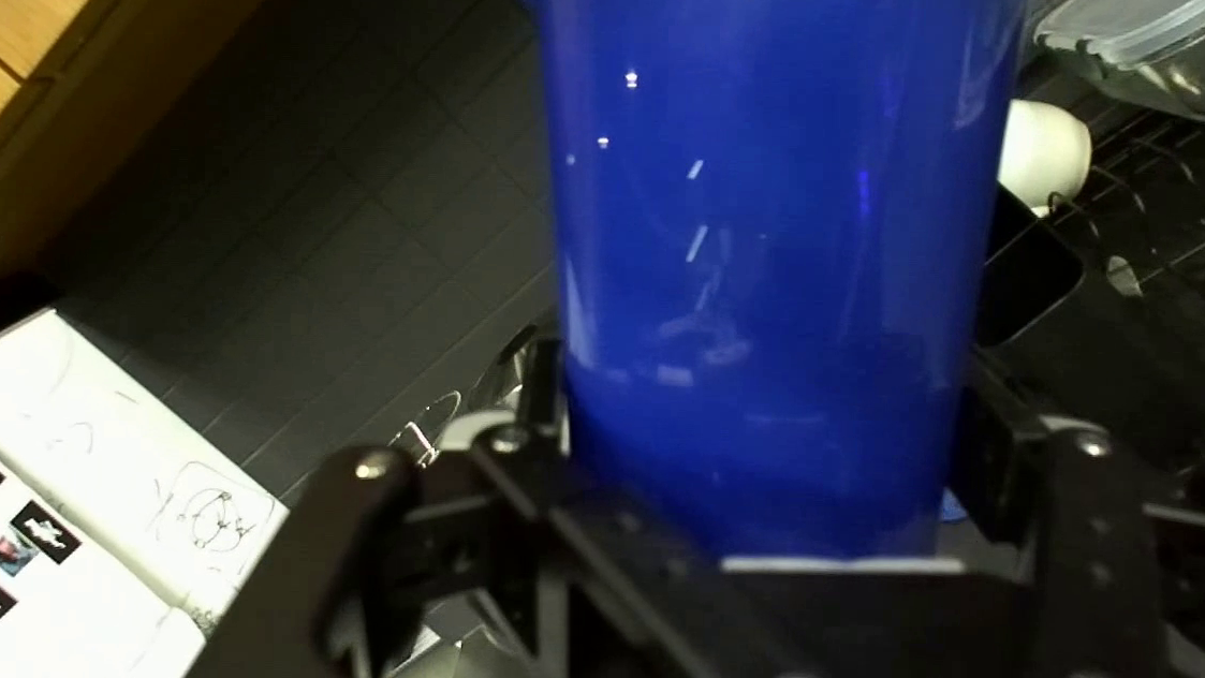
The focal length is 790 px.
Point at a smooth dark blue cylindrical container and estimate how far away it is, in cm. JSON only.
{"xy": [778, 38], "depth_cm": 9.5}
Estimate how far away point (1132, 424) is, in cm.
33.3
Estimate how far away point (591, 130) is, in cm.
11.1
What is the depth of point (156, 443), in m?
0.91
